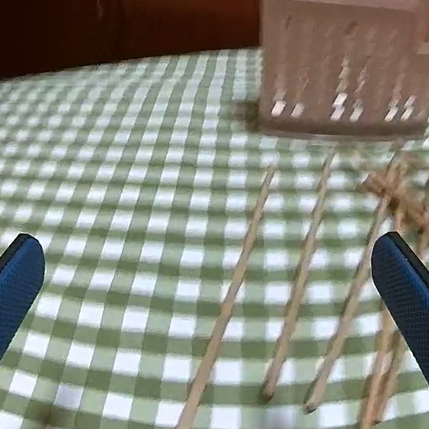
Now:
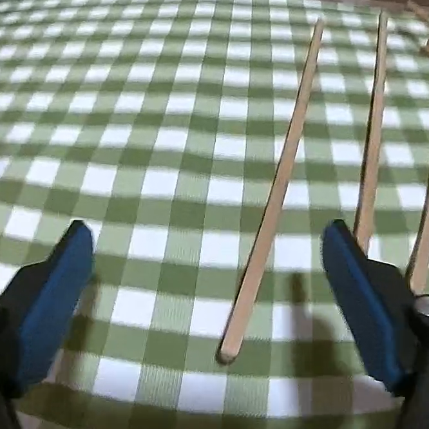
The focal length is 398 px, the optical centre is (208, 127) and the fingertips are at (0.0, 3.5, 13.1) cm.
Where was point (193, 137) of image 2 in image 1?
[160, 281]
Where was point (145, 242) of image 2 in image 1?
[125, 361]
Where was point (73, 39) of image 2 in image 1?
[65, 181]
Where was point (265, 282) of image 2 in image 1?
[207, 391]
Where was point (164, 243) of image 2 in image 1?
[138, 363]
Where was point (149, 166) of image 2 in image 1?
[127, 306]
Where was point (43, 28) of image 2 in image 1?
[39, 165]
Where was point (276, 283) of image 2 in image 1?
[216, 392]
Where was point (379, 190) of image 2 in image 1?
[299, 323]
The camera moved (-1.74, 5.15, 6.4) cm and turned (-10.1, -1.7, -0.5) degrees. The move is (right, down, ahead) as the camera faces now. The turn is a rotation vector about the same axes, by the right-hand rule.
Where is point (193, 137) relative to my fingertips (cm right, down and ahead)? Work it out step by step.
Same point in image 1: (160, 281)
Lens distortion: too large to triangulate
Depth ≈ 19.9 cm
Right of the camera = (x − centre x) × depth ÷ focal length = (193 − 208) × 19.9 ÷ 398 = -0.8 cm
Down from the camera = (y − centre y) × depth ÷ focal length = (137 − 127) × 19.9 ÷ 398 = 0.5 cm
Offset = (right, down, depth) − fingertips = (-0.8, 0.5, 19.9) − (0.0, 3.5, 13.1) = (-0.8, -3.0, 6.8) cm
Is that point where the fingertips would close? no
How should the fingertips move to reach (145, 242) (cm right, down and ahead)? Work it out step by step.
Same point in image 1: (125, 361)
Lens distortion: too large to triangulate
Depth ≈ 15.5 cm
Right of the camera ≈ -2.6 cm
Down from the camera ≈ 4.7 cm
Offset = (right, down, depth) − fingertips = (-2.6, 4.7, 15.5) − (0.0, 3.5, 13.1) = (-2.6, 1.2, 2.4) cm
Is that point where the fingertips would close? no
